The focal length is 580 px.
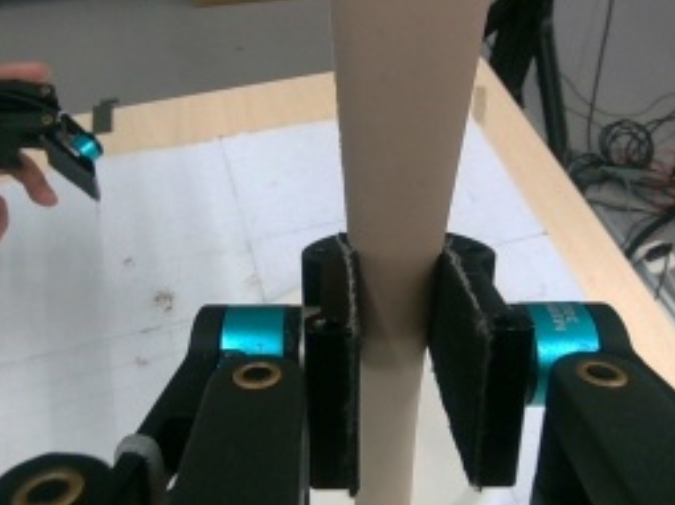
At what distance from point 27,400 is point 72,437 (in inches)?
1.86

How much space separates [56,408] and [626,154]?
1.523 meters

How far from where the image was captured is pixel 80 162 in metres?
0.307

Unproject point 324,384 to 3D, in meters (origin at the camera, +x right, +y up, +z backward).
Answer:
(-0.002, -0.018, -0.077)

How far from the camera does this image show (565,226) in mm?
528

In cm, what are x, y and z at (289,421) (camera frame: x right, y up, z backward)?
(-0.5, -1.8, -6.1)

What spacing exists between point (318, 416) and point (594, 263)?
482 millimetres

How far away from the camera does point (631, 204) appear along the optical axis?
1445 millimetres

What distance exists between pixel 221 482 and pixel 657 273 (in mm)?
1482

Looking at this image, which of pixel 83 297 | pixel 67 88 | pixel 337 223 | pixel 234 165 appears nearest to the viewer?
pixel 83 297

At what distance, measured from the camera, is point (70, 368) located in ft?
1.381

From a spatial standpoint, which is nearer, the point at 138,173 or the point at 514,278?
the point at 514,278

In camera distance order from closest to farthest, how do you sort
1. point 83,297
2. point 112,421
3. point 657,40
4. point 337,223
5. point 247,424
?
1. point 247,424
2. point 112,421
3. point 83,297
4. point 337,223
5. point 657,40

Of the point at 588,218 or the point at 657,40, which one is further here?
the point at 657,40

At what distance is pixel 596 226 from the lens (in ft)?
1.750

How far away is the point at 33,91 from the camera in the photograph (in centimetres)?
31.6

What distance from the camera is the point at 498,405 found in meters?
0.079

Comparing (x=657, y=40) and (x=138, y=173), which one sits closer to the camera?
(x=138, y=173)

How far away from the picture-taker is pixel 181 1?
1.796 metres

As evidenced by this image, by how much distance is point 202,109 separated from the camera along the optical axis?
607mm

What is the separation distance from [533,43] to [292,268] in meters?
1.131

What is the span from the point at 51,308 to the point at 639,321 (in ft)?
1.557

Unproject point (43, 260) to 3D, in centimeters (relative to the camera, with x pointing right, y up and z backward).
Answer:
(-24.6, -0.7, -47.8)
